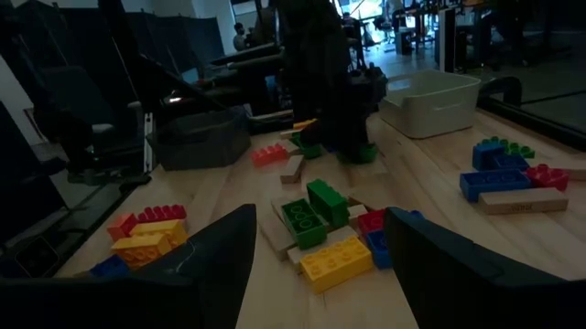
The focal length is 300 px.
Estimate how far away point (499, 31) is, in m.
4.03
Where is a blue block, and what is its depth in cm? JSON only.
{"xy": [493, 181], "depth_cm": 34.6}
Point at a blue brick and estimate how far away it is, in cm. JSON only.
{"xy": [505, 161], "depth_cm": 37.4}
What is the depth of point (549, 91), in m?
2.96
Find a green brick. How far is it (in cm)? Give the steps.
Position in the image: (306, 228)
Edges: (290, 230), (316, 216)
Span in pixels = sqrt((316 - 290)^2 + (230 - 216)^2) = 30 px
Real span ≈ 3.3 cm
Depth = focal length * real span / span in pixels = 300 * 3.3 / 30 = 33.0 cm
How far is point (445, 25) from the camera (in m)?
3.40
